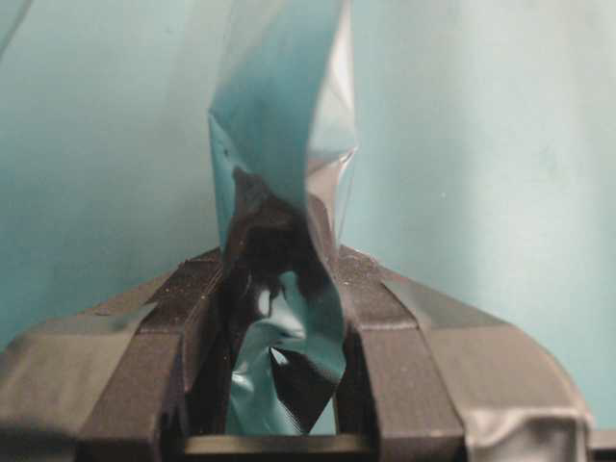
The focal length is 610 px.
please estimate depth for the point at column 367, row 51 20.1 cm
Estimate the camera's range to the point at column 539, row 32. 21.4 cm
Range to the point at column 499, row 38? 21.1 cm
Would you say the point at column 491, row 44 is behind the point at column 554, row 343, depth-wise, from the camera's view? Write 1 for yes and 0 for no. 1
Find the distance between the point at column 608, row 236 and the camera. 18.9 cm
